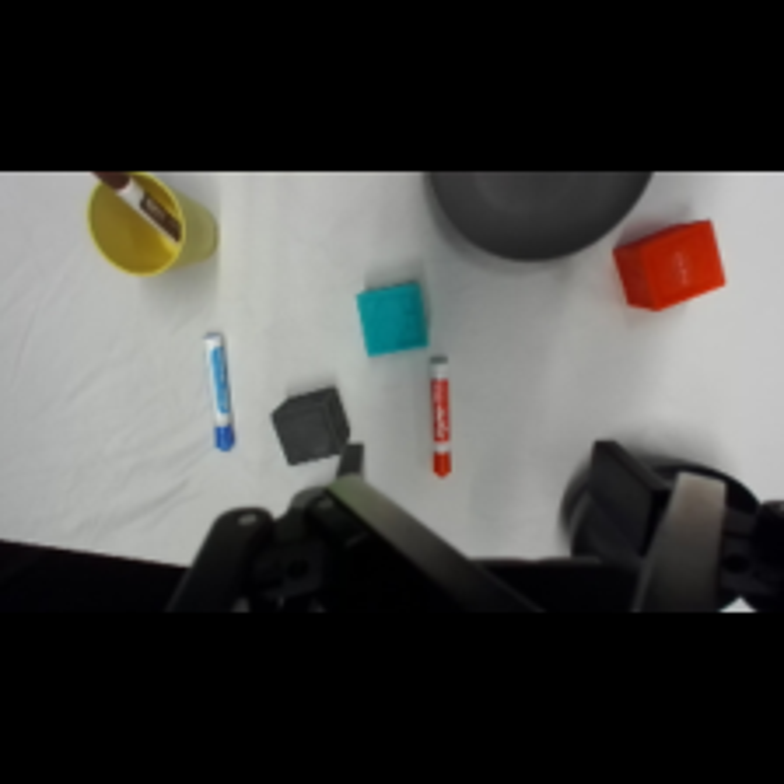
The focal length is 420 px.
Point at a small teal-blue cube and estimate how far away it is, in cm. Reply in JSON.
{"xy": [393, 316], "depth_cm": 37.3}
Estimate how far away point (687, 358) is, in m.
0.414
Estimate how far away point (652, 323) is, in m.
0.407
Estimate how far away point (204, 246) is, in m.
0.387
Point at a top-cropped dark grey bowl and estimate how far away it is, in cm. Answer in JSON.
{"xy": [533, 211], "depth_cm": 38.4}
